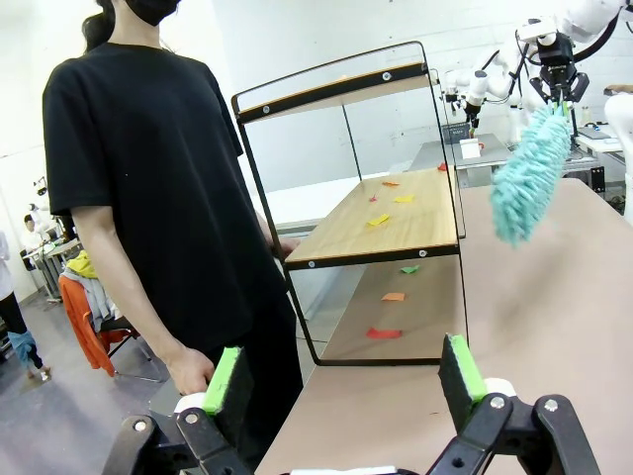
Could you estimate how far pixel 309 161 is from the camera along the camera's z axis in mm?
2596

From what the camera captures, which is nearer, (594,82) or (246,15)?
(246,15)

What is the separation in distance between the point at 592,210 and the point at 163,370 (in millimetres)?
2343

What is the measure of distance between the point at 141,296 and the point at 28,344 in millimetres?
2668

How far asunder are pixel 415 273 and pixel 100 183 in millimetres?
556

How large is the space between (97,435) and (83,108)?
1920 mm

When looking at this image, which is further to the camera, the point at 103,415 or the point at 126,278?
the point at 103,415

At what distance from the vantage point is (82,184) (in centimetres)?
44.1

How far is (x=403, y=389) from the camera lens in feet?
1.269

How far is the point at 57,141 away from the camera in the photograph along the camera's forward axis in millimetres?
420

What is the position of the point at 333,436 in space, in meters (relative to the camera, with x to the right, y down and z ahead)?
(0.017, 0.207, 0.347)

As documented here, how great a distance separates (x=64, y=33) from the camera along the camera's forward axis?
369.1 centimetres

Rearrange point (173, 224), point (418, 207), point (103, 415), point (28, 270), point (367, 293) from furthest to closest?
point (28, 270)
point (103, 415)
point (367, 293)
point (173, 224)
point (418, 207)

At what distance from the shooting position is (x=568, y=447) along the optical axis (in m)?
0.064

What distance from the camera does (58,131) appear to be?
0.419 m

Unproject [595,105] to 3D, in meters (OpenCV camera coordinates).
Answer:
(2.880, -1.430, 2.701)

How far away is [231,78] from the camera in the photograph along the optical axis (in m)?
1.881

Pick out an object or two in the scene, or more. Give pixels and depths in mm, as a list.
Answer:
- shelf [426, 223]: 414 mm
- black shirt [148, 177]: 514 mm
